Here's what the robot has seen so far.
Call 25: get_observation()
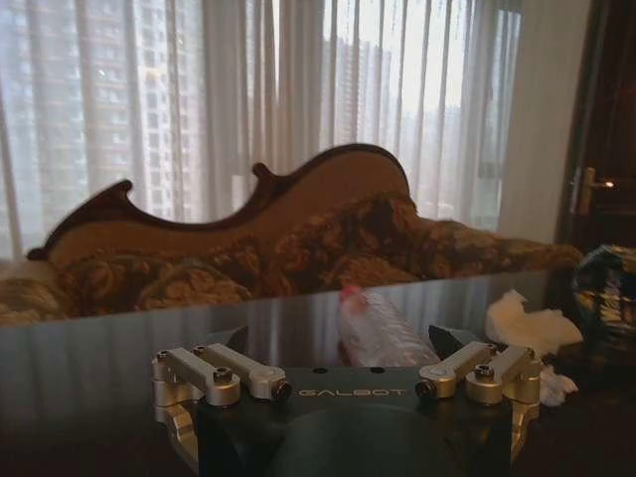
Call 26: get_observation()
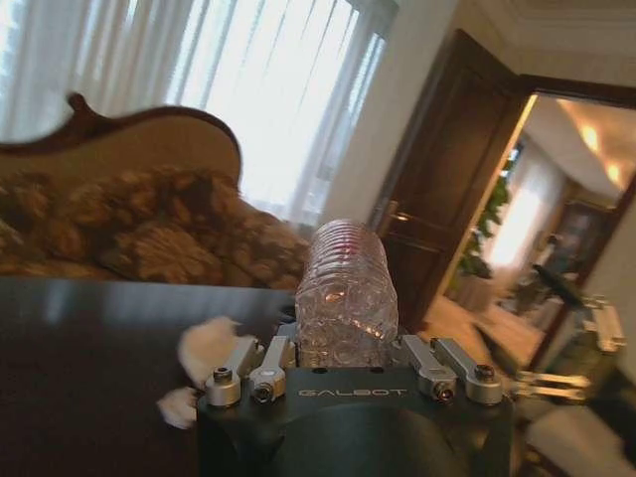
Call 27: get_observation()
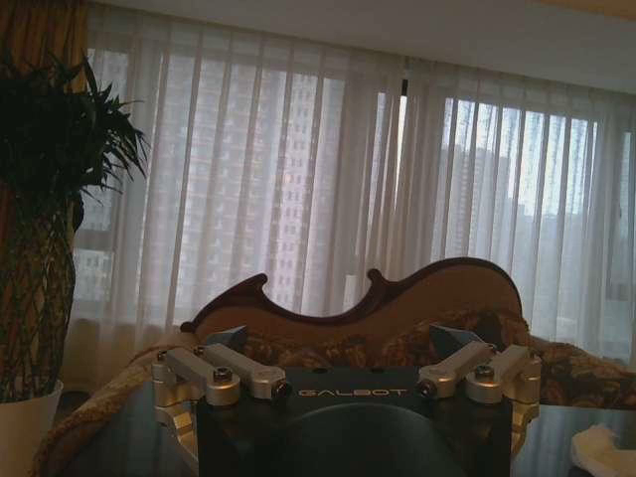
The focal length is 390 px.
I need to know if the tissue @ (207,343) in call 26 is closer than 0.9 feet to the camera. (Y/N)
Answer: N
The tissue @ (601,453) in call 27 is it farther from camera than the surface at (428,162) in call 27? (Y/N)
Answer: N
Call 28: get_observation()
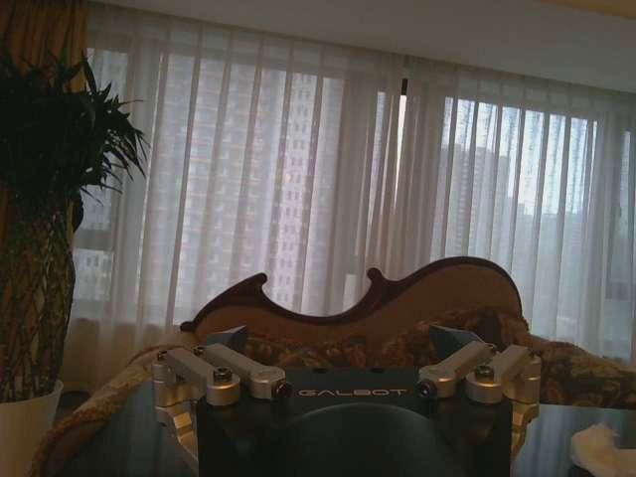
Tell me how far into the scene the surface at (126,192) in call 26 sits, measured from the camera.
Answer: In camera coordinates, the surface at (126,192) in call 26 has a depth of 5.0 feet.
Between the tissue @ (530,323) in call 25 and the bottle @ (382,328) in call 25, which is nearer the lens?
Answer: The nearer to the camera, of the bottle @ (382,328) in call 25 and the tissue @ (530,323) in call 25, is the bottle.
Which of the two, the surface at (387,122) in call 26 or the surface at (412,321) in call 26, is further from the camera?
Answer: Looking at the surface at (387,122) in call 26 and the surface at (412,321) in call 26, the one further back is the surface at (412,321) in call 26.
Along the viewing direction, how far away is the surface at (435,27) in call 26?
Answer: Looking through the camera, the surface at (435,27) in call 26 is about 7.4 feet away.
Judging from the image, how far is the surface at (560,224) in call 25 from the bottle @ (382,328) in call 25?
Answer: The surface at (560,224) in call 25 and the bottle @ (382,328) in call 25 are 7.2 feet apart.
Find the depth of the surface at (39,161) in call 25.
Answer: The surface at (39,161) in call 25 is at a depth of 6.2 feet.
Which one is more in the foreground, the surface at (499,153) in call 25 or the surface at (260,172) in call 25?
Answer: Comparing how far the surface at (499,153) in call 25 and the surface at (260,172) in call 25 are from the camera, the nearer is the surface at (260,172) in call 25.
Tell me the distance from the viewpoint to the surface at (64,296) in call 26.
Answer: From the lens, the surface at (64,296) in call 26 is about 1.8 feet away.
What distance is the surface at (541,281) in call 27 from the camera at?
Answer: The z-distance from the camera to the surface at (541,281) in call 27 is 8.9 feet.
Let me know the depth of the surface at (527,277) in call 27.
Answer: Relative to the camera, the surface at (527,277) in call 27 sits at a depth of 8.8 feet.
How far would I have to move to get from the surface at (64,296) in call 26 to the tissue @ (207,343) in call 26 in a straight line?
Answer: Going straight from the surface at (64,296) in call 26 to the tissue @ (207,343) in call 26 covers 0.7 feet.
